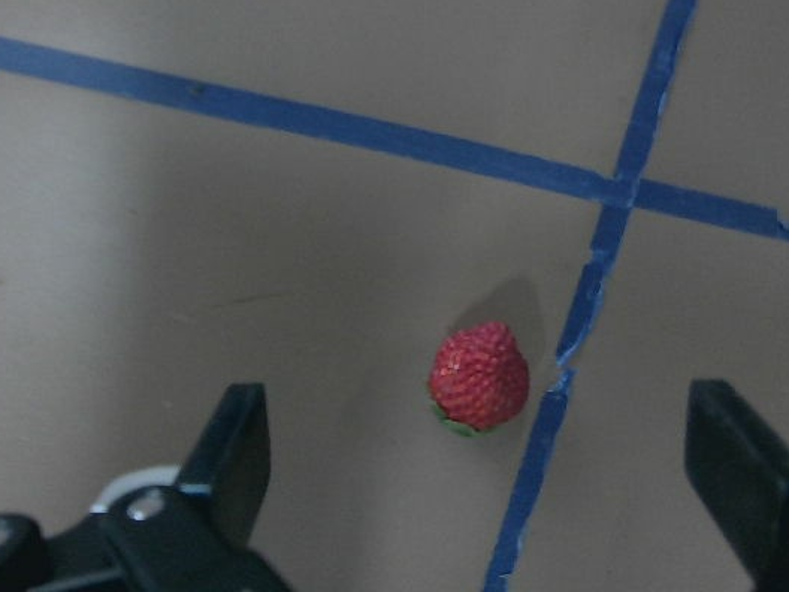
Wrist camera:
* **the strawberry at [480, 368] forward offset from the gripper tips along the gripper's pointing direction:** 2.0 inches
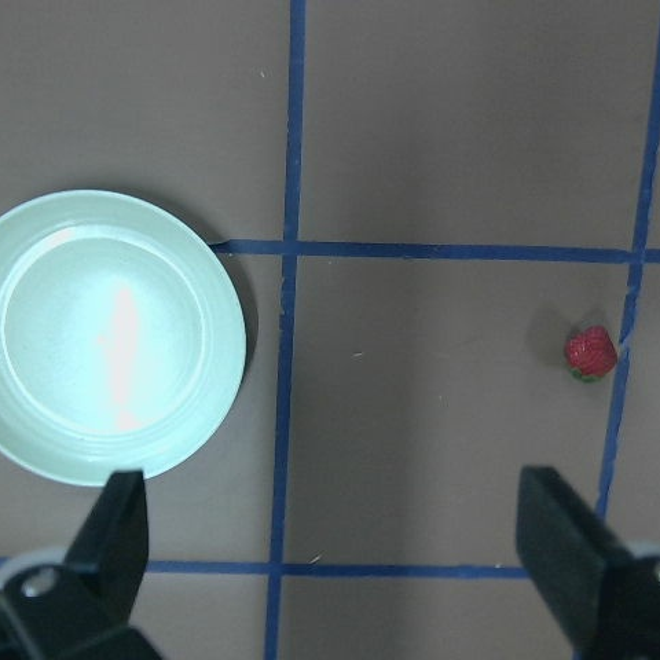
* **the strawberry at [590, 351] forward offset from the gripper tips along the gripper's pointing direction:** 10.8 inches
